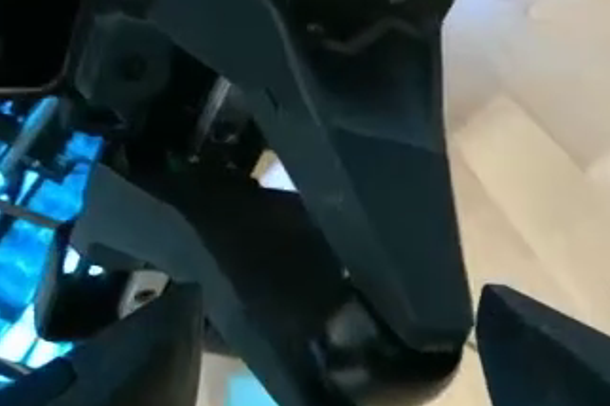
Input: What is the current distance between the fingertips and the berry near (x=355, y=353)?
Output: 1.2 centimeters
